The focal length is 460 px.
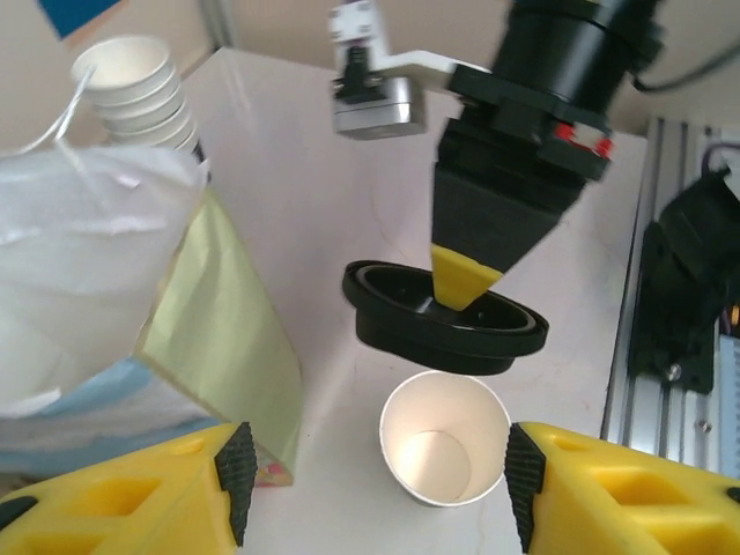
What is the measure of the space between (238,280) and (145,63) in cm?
31.0

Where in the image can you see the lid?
(444, 318)

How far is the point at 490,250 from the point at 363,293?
2.49 inches

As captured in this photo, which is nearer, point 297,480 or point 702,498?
point 702,498

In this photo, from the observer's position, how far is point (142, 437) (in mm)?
228

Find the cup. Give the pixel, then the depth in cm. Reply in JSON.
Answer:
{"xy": [444, 451], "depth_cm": 39.0}

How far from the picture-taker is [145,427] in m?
0.215

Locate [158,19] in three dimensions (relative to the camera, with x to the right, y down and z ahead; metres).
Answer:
(-0.333, -0.405, 0.708)

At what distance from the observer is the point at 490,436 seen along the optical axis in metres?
0.327

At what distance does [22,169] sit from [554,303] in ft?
1.483

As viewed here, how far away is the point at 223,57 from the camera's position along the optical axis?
77.8 centimetres

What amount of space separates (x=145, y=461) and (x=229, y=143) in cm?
63.2

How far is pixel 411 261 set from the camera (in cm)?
51.4

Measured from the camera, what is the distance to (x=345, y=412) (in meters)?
0.418

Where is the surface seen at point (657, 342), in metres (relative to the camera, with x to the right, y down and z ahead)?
(0.275, 0.063, 0.433)

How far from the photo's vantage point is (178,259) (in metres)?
0.196

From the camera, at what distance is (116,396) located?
0.174 m

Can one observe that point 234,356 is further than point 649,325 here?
No

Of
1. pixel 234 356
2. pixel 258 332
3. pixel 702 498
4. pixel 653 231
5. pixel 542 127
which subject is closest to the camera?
pixel 702 498
